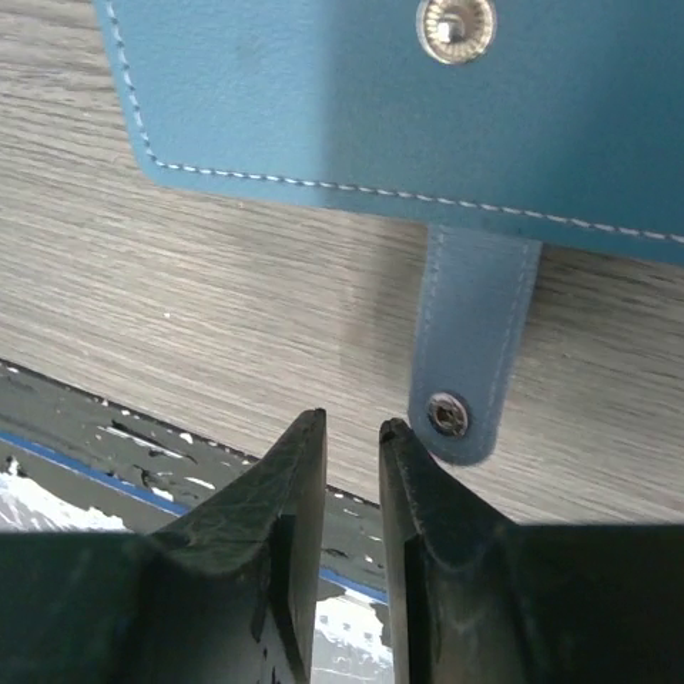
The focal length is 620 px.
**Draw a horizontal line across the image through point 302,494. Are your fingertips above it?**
yes

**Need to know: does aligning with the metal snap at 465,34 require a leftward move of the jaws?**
no

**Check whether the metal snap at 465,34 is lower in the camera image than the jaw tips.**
no

